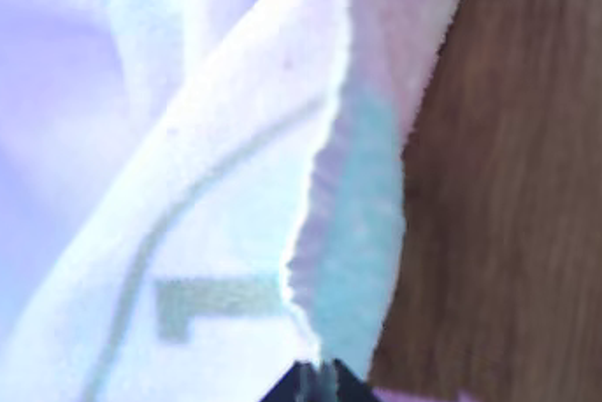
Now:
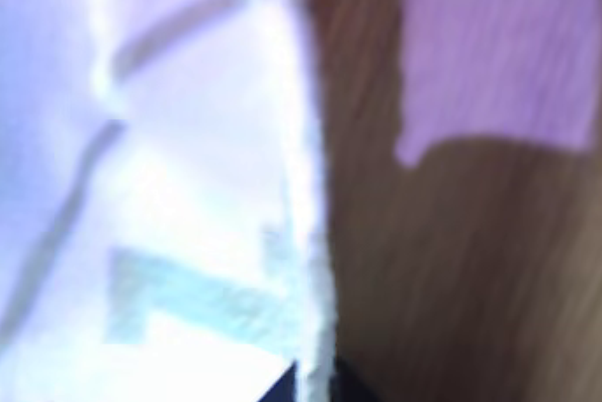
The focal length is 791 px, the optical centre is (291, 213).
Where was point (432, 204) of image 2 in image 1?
[581, 239]
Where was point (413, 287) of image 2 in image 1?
[577, 296]
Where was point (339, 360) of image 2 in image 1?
on the gripper
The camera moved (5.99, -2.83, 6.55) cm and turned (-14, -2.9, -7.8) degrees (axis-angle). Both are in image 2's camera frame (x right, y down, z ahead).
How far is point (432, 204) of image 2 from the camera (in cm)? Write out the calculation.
Match in image 1: (581, 239)
Lens distortion: small
Corrected for the turn = (581, 239) rotated by (14, 2.9, 7.8) degrees = (639, 86)
Shift in x = 639 - 432 = 207 px
Pixels from centre = 639 - 291 = 348 px
Depth = (focal length * move right - pixels from centre * move ahead) / shift = (791 * 5.99 - 348 * 6.55) / 207 = (4738.09 - 2279.4) / 207 = 2458.69 / 207 = 11.9 cm
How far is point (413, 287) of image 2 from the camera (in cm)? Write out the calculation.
Match in image 1: (577, 296)
Lens distortion: small
Corrected for the turn = (577, 296) rotated by (14, 2.9, 7.8) degrees = (622, 144)
Shift in x = 622 - 413 = 209 px
Pixels from centre = 622 - 291 = 331 px
Depth = (focal length * move right - pixels from centre * move ahead) / shift = (791 * 5.99 - 331 * 6.55) / 209 = (4738.09 - 2168.05) / 209 = 2570.04 / 209 = 12.3 cm
